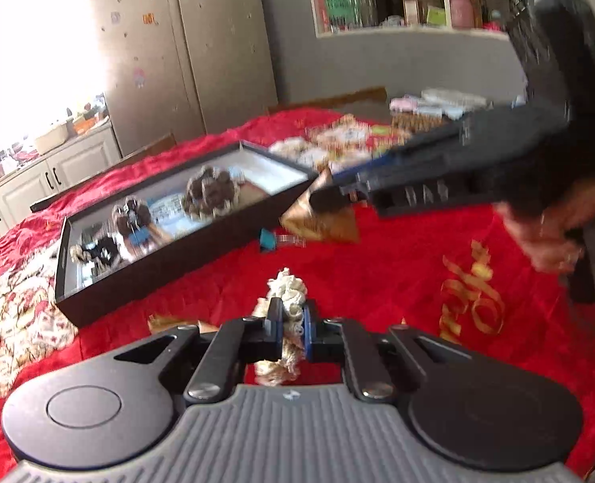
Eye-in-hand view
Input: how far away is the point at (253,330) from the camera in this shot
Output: 100 millimetres
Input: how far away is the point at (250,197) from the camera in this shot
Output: 381 millimetres
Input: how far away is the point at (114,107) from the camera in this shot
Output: 1096 millimetres
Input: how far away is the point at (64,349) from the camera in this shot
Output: 206 millimetres
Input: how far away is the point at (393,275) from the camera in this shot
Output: 245 millimetres
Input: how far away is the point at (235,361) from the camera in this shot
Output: 74 millimetres
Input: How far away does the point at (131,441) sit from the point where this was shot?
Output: 41 millimetres
